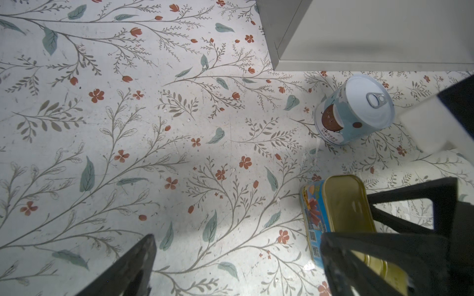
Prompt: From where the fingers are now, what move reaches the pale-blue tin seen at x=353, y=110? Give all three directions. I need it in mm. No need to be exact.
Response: right: 143, up: 35 and forward: 136

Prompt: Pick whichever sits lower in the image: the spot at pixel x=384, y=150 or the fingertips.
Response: the fingertips

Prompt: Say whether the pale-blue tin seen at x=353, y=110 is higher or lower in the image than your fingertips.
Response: higher

